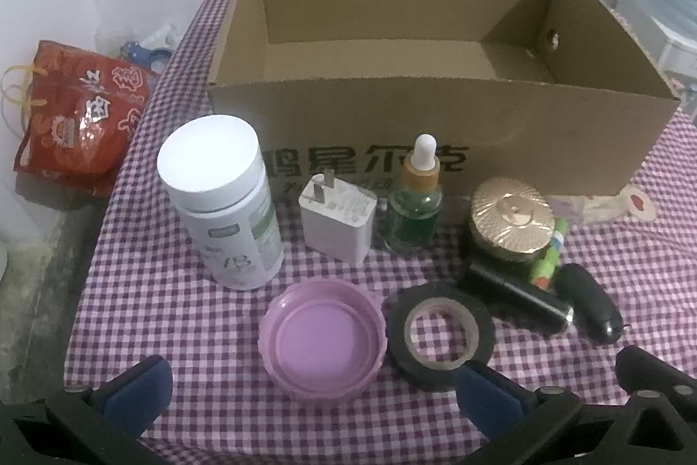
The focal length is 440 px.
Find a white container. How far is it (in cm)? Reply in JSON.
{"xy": [248, 249], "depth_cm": 25.1}
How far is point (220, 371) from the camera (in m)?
0.256
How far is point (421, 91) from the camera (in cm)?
23.6
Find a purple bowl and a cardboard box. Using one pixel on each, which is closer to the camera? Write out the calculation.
Purple bowl: pixel (324, 342), depth ≈ 26.2 cm
Cardboard box: pixel (347, 51), depth ≈ 41.2 cm
Depths: 26.2 < 41.2
Closer to the camera: purple bowl
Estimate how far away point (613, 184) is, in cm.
30.5
